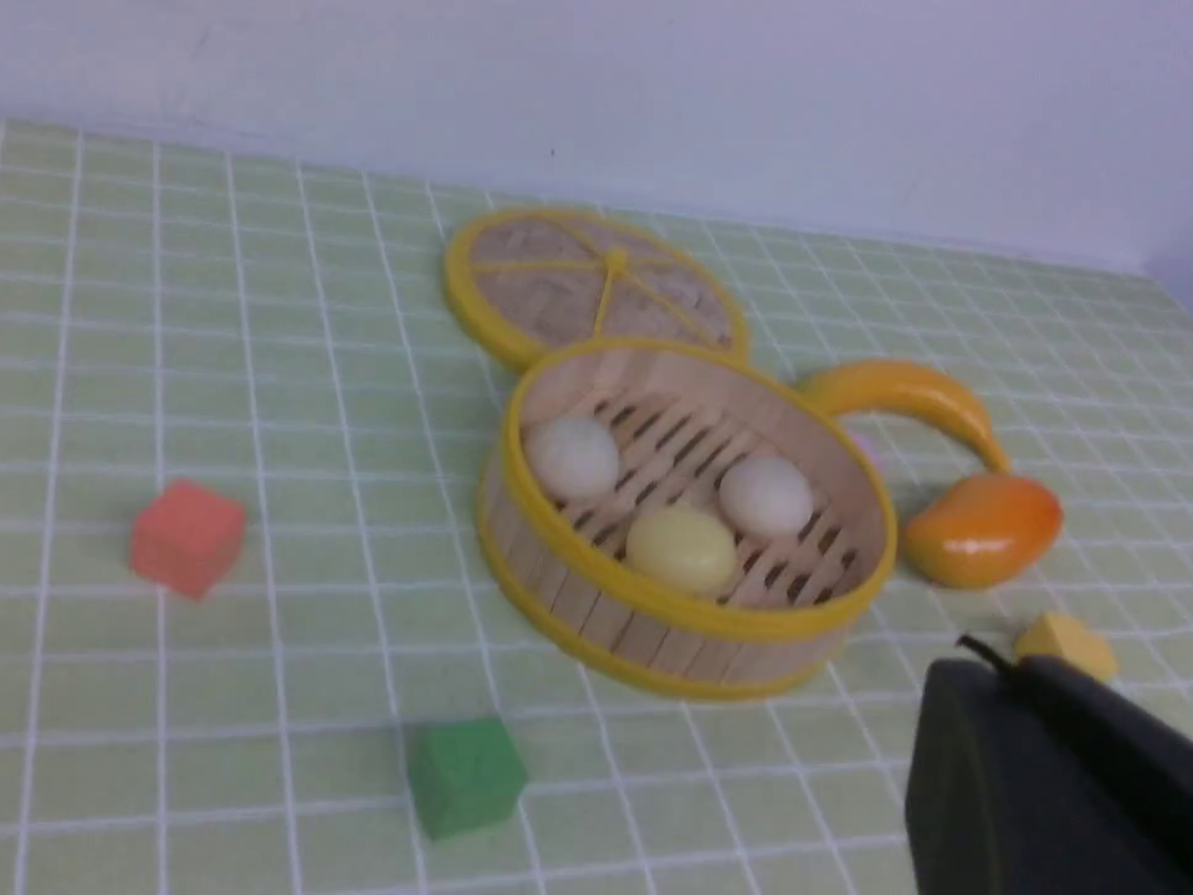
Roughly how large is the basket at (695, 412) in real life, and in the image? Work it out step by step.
True size ≈ 19.8 cm
Edge pixels: (502, 429), (859, 615)
Size in pixels = √((859 - 502)² + (615 - 429)²) = 403 px
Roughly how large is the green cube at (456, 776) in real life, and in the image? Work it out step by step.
True size ≈ 4.6 cm
Edge pixels: (411, 790), (520, 758)
Size in pixels = √((520 - 411)² + (790 - 758)²) = 114 px
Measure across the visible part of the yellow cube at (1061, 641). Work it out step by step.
True size ≈ 4.9 cm
Edge pixels: (1024, 631), (1114, 656)
Size in pixels = √((1114 - 1024)² + (656 - 631)²) = 93 px
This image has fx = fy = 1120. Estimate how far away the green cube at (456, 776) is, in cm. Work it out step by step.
Distance = focal length × true size / size in pixels = 1120 × 4.6 / 114 = 45.2 cm
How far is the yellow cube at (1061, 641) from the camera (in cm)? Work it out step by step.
Distance = focal length × true size / size in pixels = 1120 × 4.9 / 93 = 59.0 cm
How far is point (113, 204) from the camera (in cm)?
70.8
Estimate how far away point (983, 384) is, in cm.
88.5
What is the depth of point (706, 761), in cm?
52.4
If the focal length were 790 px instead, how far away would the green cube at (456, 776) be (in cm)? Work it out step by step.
Distance = focal length × true size / size in pixels = 790 × 4.6 / 114 = 31.9 cm
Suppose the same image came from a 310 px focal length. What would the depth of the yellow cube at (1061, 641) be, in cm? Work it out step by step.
Distance = focal length × true size / size in pixels = 310 × 4.9 / 93 = 16.3 cm
